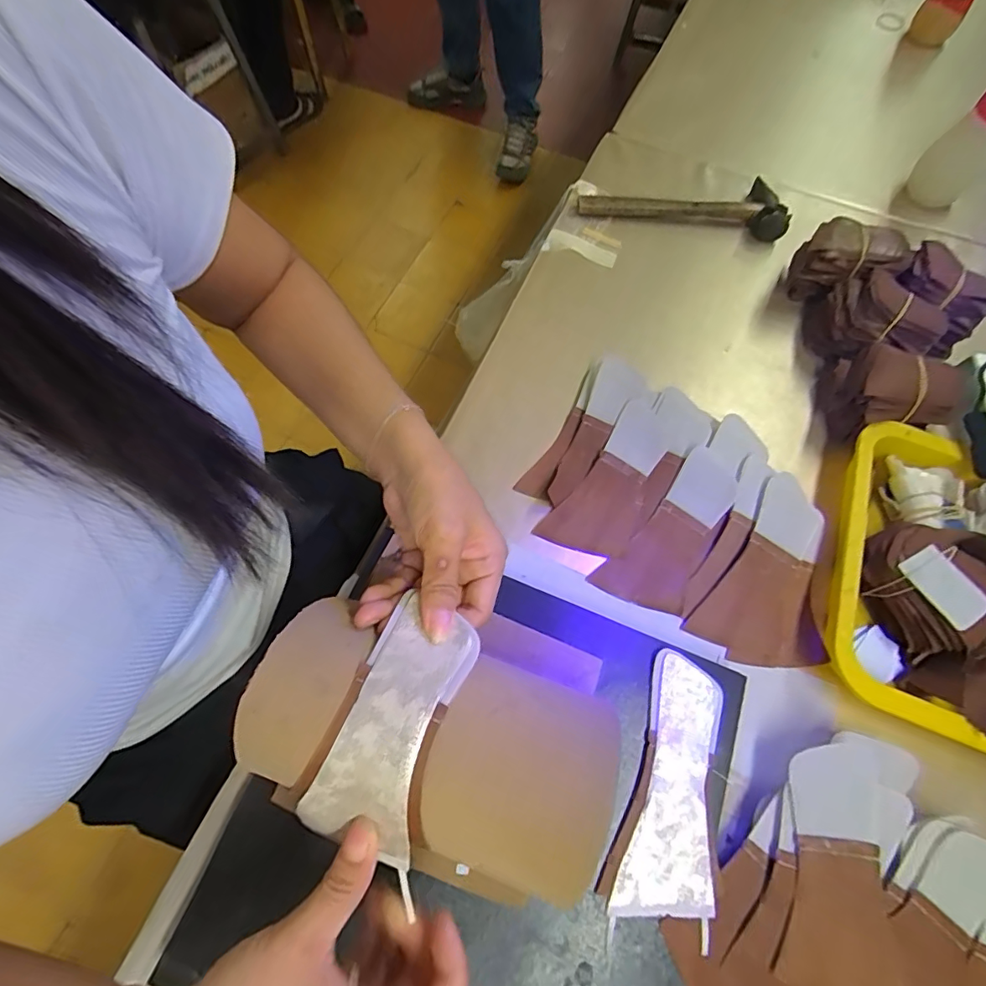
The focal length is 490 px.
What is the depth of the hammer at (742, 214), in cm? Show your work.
Edge pixels: (577, 196), (788, 227)
Real size across the view ≈ 26.1 cm
Apparent size = √((788 − 577)² + (227 − 196)²) = 213 px
Distance from the camera = focal length × real size / apparent size = 490 × 26.1 / 213 = 60.0 cm
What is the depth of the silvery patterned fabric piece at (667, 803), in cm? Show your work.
Edge pixels: (681, 655), (610, 929)
Real size across the view ≈ 19.5 cm
Apparent size = √((681 − 610)² + (929 − 655)²) = 283 px
Distance from the camera = focal length × real size / apparent size = 490 × 19.5 / 283 = 33.8 cm
